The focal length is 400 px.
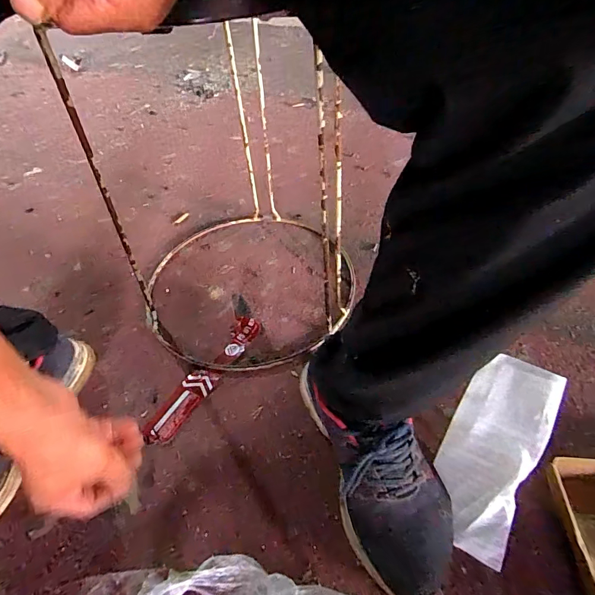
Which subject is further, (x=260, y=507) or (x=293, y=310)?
(x=293, y=310)

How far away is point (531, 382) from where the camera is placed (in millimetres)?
416

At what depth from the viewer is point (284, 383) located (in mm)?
559

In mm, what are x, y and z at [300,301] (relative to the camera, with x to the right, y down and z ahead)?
(5, 8, 667)

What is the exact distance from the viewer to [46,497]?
325 millimetres

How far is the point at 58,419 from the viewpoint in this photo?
308mm

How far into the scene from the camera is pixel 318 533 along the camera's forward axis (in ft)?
1.432

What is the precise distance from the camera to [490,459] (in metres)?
0.418

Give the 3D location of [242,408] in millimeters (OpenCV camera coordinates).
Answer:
(-75, 151, 537)

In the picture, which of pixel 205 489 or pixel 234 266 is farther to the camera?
pixel 234 266

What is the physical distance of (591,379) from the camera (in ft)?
1.801

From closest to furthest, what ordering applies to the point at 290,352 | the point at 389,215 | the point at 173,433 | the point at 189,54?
the point at 389,215, the point at 173,433, the point at 290,352, the point at 189,54

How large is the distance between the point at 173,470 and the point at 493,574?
370mm

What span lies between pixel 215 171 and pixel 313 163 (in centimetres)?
32.1

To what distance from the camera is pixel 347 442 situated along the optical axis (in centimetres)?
41.0

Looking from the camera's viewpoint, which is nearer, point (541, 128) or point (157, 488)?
point (541, 128)

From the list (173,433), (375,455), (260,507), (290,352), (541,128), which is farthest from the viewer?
(290,352)

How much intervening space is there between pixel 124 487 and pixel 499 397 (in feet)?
1.306

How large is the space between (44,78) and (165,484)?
1.464 metres

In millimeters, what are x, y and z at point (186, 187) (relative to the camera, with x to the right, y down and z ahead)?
(-254, -251, 906)

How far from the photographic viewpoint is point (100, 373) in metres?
0.587

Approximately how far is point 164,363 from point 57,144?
80.3 cm

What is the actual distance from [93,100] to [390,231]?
1.354 metres
